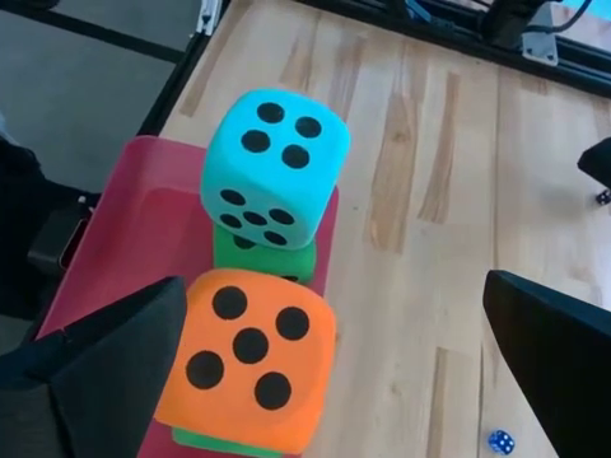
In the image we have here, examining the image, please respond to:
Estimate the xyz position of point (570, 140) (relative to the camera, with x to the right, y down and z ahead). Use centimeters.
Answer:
(34.0, -11.3, 52.5)

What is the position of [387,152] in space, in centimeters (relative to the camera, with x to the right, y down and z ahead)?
(9.3, -8.7, 46.9)

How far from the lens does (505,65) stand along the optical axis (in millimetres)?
567

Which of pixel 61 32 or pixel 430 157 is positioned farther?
pixel 61 32

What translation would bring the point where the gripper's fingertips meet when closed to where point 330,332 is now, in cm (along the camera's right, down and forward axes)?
(0.2, 3.4, 10.1)

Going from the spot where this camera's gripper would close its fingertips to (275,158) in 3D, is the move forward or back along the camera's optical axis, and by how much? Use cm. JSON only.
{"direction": "forward", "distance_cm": 13.7}

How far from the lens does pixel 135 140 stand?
343mm

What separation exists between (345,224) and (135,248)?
200mm

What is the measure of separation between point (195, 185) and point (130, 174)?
6.0 cm

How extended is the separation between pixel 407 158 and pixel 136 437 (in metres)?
0.43

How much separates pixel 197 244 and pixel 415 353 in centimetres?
22.1

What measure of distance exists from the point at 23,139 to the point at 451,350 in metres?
1.45

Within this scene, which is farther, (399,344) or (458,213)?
(458,213)

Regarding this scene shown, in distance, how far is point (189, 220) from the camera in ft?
1.28

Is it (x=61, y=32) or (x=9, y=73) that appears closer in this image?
(x=9, y=73)

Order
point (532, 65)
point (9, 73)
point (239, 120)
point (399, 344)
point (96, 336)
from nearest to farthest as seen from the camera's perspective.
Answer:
point (96, 336) → point (239, 120) → point (399, 344) → point (532, 65) → point (9, 73)

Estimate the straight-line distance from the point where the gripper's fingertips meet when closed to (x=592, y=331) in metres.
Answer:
0.05

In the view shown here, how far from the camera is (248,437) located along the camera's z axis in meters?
0.18

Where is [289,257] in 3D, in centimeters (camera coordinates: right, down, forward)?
(-1.2, 2.1, 30.6)

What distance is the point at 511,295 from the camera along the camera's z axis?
0.315ft

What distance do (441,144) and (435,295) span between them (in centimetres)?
18.9

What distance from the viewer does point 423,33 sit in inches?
21.85

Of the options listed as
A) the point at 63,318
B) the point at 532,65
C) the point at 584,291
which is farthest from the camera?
the point at 532,65

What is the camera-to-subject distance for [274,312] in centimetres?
20.6

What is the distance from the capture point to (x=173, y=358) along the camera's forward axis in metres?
0.10

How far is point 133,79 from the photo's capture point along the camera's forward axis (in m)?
1.49

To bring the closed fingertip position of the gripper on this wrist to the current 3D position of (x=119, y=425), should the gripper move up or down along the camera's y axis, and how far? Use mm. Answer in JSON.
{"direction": "down", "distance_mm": 18}
